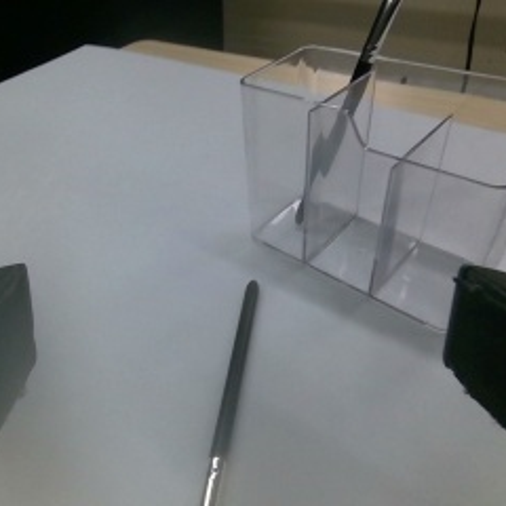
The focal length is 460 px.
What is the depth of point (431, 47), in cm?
131.5
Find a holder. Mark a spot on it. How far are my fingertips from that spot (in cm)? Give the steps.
Where the fingertips would meet: at (233, 278), depth ≈ 11.2 cm
Holder: at (351, 131), depth ≈ 19.4 cm
Forward = object depth − fingertip depth = 19.4 − 11.2 = 8.2 cm
Right of the fingertips ≈ 5.6 cm
Down from the fingertips ≈ -5.7 cm
Total distance = √(forward² + right² + down²) = √(8.2² + 5.6² + (-5.7)²) = 11.4 cm
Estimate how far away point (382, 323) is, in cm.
22.9
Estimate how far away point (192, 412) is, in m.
0.20
